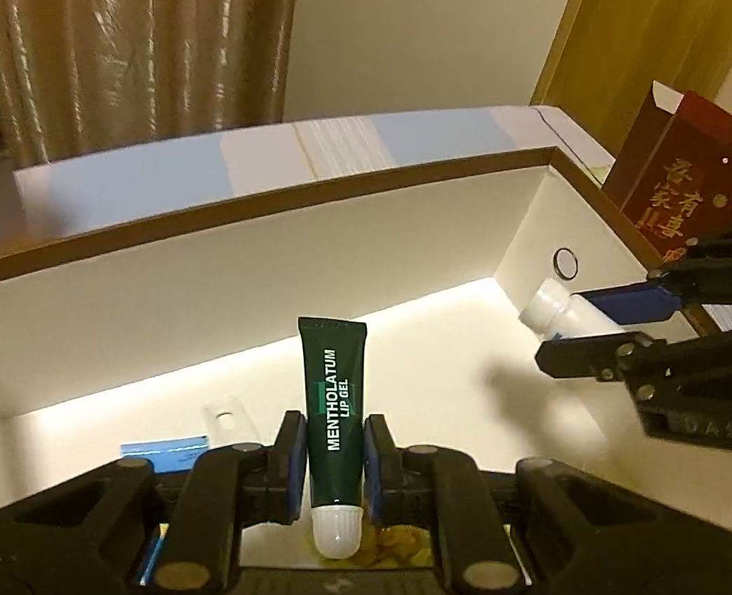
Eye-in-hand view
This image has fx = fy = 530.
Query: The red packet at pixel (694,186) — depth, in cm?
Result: Approximately 33.4 cm.
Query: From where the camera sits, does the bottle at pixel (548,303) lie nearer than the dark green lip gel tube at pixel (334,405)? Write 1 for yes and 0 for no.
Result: 0
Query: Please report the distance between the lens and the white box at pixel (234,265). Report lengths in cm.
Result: Approximately 23.6 cm.
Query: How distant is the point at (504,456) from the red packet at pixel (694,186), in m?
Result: Approximately 0.245 m.
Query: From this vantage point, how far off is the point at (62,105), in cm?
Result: Approximately 111.6 cm.
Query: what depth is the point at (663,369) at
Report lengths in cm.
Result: Approximately 16.6 cm.
